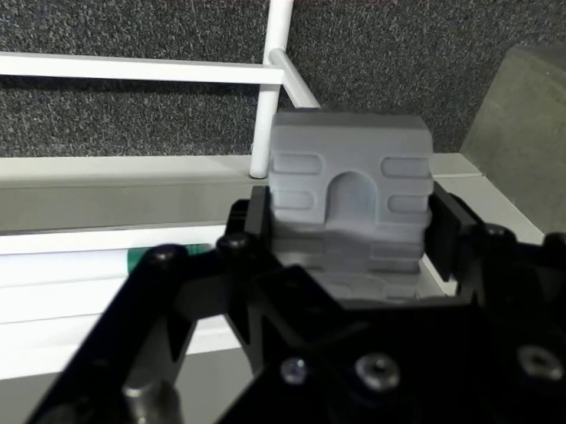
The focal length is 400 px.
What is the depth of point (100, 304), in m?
0.240
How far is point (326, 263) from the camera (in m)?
0.161
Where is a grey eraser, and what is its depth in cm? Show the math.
Position in the image: (351, 195)
Opposite edges: (272, 201), (428, 209)
Apparent size = √((428 − 272)² + (209 − 201)²) = 156 px
Real size ≈ 6.0 cm
Distance from the camera = focal length × real size / apparent size = 400 × 6.0 / 156 = 15.4 cm
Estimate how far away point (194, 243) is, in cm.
23.6
